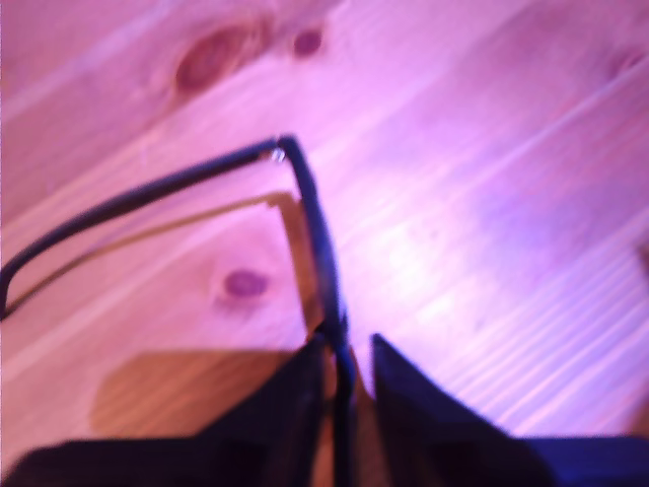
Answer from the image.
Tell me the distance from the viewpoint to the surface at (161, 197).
0.182 metres
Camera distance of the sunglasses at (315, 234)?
0.178 metres
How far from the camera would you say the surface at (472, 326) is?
0.170 metres
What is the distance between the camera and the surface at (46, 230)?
0.181 metres
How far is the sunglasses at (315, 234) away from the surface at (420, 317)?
0.050 metres
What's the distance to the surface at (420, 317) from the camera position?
0.171 metres
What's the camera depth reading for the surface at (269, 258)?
0.177 metres
